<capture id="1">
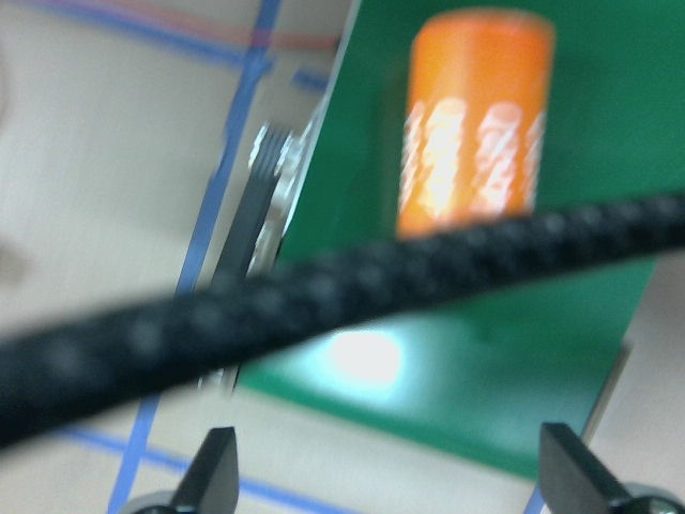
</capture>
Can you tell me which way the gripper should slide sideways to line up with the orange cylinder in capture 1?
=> right
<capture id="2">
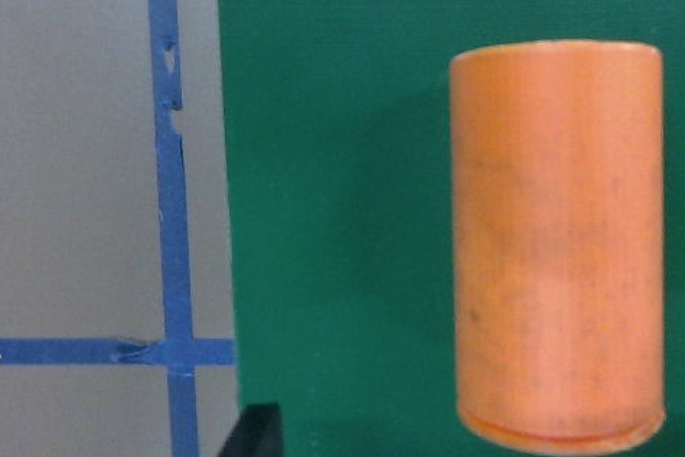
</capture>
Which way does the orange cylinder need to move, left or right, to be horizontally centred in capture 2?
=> left
